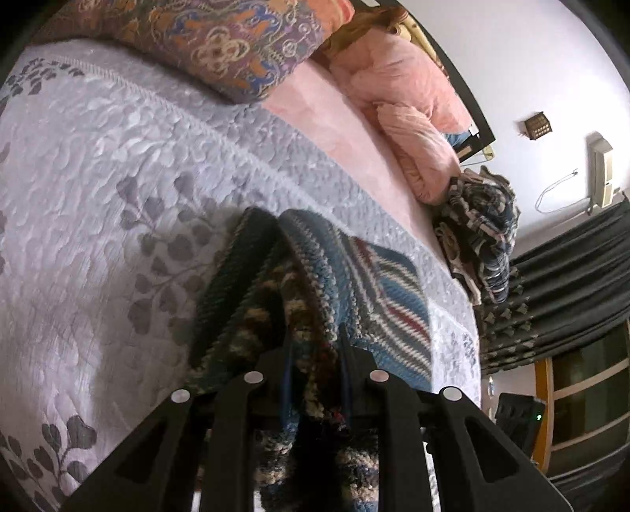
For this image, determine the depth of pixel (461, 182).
About 24.8 in.

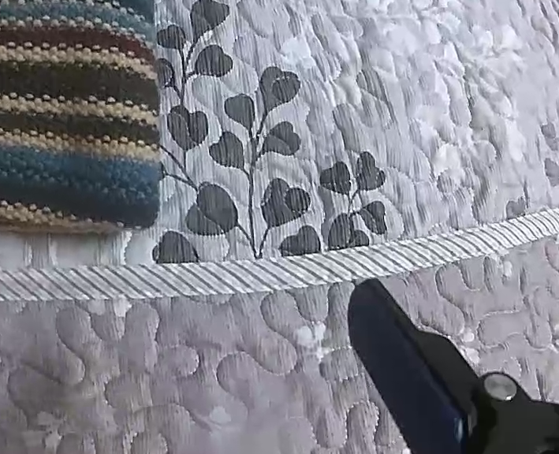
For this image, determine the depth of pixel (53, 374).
About 8.6 in.

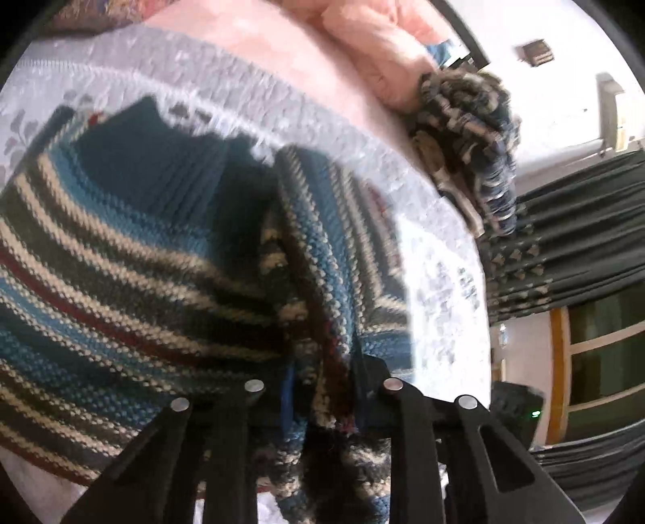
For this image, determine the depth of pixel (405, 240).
About 14.6 in.

